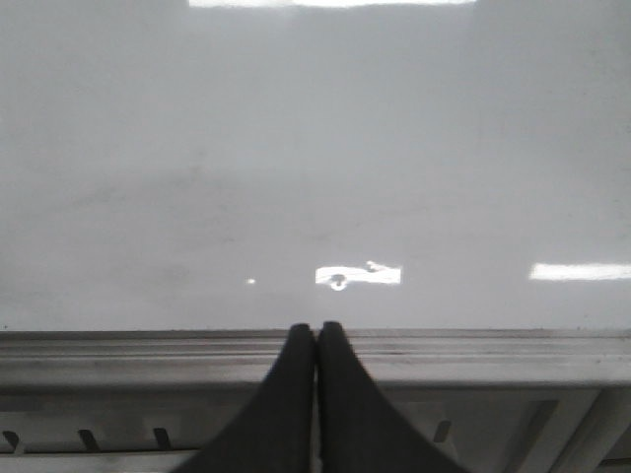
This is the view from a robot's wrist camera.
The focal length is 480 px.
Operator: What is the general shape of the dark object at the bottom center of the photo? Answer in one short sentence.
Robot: It is wedge-shaped, narrow at the top and wider toward the bottom.
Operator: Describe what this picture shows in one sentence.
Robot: A dark gripper points toward a plain, glossy whitish-grey surface with bright light reflections, bordered below by a horizontal metallic-looking edge.
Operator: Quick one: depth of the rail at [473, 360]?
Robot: I'd estimate 0.176 m.
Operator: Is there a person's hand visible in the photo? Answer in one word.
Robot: No
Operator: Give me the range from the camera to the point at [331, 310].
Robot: Its depth is about 0.198 m.
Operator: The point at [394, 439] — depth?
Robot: Roughly 0.069 m.
